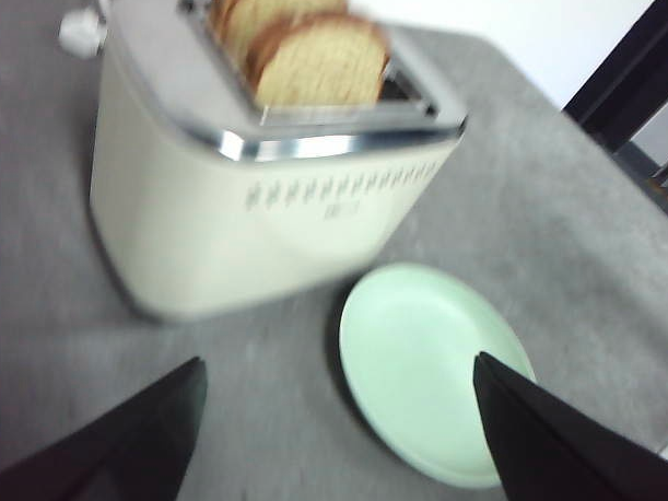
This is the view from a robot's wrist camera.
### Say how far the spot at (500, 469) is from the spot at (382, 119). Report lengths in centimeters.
approximately 26.9 cm

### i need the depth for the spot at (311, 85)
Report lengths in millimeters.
approximately 318 mm

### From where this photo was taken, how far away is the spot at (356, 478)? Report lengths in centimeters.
approximately 37.0 cm

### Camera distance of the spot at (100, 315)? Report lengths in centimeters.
approximately 37.1 cm

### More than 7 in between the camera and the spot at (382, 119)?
yes

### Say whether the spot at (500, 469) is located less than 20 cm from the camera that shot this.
yes

